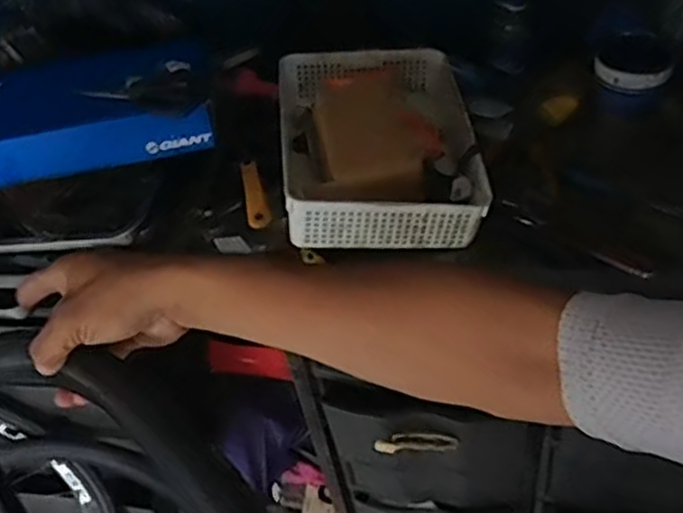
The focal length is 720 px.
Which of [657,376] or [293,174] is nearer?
[657,376]

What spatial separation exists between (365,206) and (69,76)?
437 mm

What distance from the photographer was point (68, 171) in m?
0.884

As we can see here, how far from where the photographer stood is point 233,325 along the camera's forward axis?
47.7cm

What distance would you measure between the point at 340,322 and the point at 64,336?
0.604 feet

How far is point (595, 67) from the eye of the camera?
96.7 cm

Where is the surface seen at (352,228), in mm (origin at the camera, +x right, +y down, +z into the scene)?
(12, -35, 846)

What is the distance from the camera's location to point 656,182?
88.3 cm

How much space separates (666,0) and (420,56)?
1.110 ft

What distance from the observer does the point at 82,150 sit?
873 mm

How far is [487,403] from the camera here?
0.428 m

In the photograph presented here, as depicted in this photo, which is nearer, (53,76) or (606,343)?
(606,343)

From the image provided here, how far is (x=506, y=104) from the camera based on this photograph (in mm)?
1005

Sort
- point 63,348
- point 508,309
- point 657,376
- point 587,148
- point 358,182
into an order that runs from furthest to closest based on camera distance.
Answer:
point 587,148 → point 358,182 → point 63,348 → point 508,309 → point 657,376

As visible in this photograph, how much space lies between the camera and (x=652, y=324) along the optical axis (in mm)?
353

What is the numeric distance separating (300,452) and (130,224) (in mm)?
778

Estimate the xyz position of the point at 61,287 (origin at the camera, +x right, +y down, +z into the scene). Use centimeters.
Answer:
(-19.7, 2.0, 50.8)

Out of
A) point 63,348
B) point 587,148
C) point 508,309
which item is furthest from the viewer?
point 587,148

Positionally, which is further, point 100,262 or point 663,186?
point 663,186

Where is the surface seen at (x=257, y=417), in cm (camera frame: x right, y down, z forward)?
(-16.8, 31.7, 146.7)

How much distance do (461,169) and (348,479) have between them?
0.675 m

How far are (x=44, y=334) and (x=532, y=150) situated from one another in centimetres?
67.0

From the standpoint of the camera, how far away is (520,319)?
1.336ft
